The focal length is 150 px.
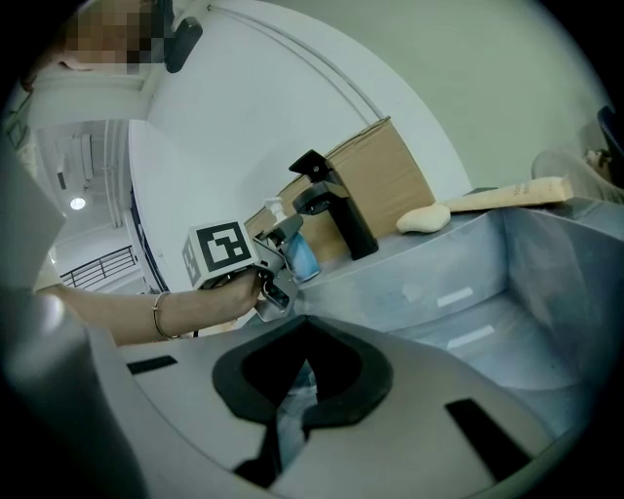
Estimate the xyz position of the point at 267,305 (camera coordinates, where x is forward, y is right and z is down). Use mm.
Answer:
(210, -66, 90)

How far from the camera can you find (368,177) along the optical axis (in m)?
0.258

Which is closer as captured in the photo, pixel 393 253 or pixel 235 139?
pixel 393 253

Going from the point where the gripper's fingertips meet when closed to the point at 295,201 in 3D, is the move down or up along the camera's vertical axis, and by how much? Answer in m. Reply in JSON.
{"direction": "up", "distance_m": 0.096}

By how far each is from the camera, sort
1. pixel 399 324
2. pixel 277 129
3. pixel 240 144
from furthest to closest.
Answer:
1. pixel 240 144
2. pixel 277 129
3. pixel 399 324

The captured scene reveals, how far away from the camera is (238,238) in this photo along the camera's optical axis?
0.542ft

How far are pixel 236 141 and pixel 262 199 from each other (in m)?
0.228

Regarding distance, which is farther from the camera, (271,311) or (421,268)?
(271,311)

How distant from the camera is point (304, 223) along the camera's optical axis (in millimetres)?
346

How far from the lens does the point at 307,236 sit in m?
0.353

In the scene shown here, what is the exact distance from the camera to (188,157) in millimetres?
521

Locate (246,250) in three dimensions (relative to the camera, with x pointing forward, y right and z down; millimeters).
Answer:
(166, -76, 5)

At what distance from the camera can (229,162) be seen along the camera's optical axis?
430 mm

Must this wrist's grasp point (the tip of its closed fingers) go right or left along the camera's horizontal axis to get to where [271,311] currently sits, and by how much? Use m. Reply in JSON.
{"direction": "left", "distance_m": 0.052}

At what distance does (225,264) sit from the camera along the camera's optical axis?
0.146 m

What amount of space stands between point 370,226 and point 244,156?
42.5 centimetres

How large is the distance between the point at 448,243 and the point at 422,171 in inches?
6.47

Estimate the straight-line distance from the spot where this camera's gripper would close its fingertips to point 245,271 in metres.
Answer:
0.104

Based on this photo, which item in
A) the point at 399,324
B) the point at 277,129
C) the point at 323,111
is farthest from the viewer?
the point at 277,129

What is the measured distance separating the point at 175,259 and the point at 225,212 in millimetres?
901

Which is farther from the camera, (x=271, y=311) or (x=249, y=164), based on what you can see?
(x=249, y=164)

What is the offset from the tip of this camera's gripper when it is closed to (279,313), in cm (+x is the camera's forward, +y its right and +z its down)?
(9.2, -3.9, 4.3)

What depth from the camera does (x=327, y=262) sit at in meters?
0.313

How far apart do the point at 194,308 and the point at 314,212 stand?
0.172 meters

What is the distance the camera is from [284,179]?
1.221 feet

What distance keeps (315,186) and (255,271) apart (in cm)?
12.8

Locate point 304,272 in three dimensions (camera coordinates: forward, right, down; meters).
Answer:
(0.265, -0.012, 0.047)
